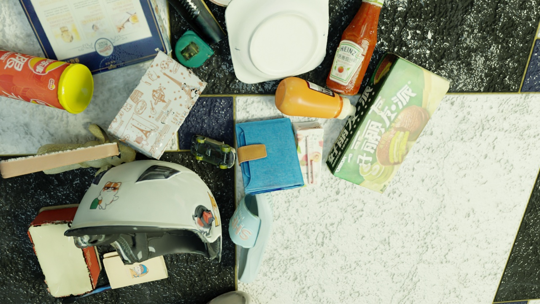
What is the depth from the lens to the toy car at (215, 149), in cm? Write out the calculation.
Edges: (191, 144), (235, 160)
Physical span parallel to the image plane ≈ 8.3 cm
Span in the image = sqrt((235 - 191)^2 + (160 - 144)^2) = 47 px
Focal length ≈ 390 px
Depth = focal length * physical span / span in the image = 390 * 8.3 / 47 = 68.9 cm
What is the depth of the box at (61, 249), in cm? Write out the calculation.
Edges: (49, 206), (81, 294)
Physical span parallel to the image plane ≈ 17.6 cm
Span in the image = sqrt((81 - 49)^2 + (294 - 206)^2) = 94 px
Depth = focal length * physical span / span in the image = 390 * 17.6 / 94 = 73.0 cm
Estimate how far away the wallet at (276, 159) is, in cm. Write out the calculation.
Edges: (263, 120), (274, 191)
Physical span parallel to the image plane ≈ 12.5 cm
Span in the image = sqrt((274 - 263)^2 + (191 - 120)^2) = 72 px
Depth = focal length * physical span / span in the image = 390 * 12.5 / 72 = 67.7 cm
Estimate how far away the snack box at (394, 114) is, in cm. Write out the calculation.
Edges: (419, 66), (352, 182)
Physical span parallel to the image plane ≈ 24.6 cm
Span in the image = sqrt((419 - 352)^2 + (182 - 66)^2) = 134 px
Depth = focal length * physical span / span in the image = 390 * 24.6 / 134 = 71.6 cm
